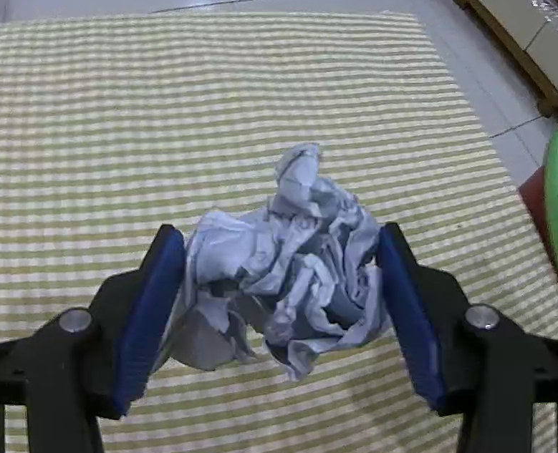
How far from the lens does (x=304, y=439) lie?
240 mm

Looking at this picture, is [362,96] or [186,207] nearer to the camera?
[186,207]

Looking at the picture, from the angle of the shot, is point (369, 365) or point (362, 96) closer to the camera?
point (369, 365)

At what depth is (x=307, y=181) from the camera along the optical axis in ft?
0.416

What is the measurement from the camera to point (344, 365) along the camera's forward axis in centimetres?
26.3

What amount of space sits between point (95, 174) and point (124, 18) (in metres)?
0.155

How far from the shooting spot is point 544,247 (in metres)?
0.334

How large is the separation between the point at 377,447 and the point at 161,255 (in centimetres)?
21.2

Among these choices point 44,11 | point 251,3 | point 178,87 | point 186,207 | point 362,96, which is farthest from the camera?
point 251,3

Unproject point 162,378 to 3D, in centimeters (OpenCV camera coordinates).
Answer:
(-6.4, 8.9, 23.6)

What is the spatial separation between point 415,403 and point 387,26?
1.150 ft

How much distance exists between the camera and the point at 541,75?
3.501ft

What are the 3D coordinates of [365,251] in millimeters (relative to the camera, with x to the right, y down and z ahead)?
(23, 7, 116)

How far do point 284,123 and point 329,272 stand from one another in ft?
0.749

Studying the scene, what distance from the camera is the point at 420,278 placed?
0.314 ft

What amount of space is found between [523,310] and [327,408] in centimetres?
17.1

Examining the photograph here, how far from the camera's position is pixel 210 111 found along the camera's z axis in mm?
314

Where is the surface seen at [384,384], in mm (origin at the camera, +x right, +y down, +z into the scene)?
(65, 103, 263)

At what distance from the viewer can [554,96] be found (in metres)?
1.055

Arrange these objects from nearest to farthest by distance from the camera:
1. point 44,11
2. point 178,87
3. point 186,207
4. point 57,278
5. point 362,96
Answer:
point 57,278
point 186,207
point 178,87
point 362,96
point 44,11

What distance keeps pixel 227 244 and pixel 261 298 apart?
0.017 metres

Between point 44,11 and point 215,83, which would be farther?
point 44,11

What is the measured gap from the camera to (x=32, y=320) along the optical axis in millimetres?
225
